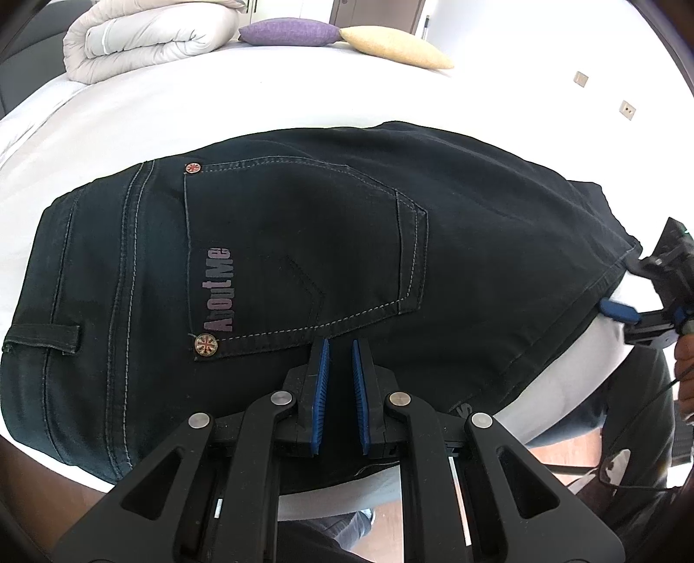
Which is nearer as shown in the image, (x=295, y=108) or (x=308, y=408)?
(x=308, y=408)

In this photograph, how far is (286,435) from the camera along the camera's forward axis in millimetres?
67

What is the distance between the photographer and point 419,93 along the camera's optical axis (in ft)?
1.545

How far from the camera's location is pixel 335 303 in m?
0.132

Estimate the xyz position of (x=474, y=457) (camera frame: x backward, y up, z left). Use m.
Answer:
(-0.052, -0.046, -0.036)

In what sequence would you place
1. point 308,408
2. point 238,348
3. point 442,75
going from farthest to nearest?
point 442,75, point 238,348, point 308,408

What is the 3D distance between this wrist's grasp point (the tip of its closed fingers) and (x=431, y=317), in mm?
53

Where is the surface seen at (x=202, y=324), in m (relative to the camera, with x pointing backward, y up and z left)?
(-0.118, -0.021, 0.067)

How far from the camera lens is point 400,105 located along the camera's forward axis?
0.391 metres

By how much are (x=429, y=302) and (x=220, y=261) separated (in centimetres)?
11.4

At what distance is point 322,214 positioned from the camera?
0.148 metres

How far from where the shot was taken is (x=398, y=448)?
0.064 metres

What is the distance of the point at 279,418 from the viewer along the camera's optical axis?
71mm

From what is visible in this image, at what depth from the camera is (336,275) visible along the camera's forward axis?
0.451 ft

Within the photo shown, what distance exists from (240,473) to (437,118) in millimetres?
519

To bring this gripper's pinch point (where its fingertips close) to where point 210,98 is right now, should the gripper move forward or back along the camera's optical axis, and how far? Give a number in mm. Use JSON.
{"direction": "forward", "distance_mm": 188}

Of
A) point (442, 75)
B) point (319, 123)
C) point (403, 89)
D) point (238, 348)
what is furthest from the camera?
point (442, 75)

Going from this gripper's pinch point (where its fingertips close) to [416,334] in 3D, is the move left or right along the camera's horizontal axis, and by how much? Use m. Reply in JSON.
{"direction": "right", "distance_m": 0.041}

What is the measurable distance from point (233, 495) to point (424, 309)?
0.405ft

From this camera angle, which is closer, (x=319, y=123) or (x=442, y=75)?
(x=319, y=123)

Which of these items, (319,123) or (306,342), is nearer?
(306,342)

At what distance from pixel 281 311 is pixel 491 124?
0.635 meters

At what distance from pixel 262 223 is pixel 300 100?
30.6 cm

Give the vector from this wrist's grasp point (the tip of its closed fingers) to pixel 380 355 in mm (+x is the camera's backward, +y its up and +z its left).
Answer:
(3, -2, -21)

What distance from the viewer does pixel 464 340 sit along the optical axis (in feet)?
0.430

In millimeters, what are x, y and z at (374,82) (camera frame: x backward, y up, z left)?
(-461, 434, -79)

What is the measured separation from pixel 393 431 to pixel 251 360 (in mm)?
77
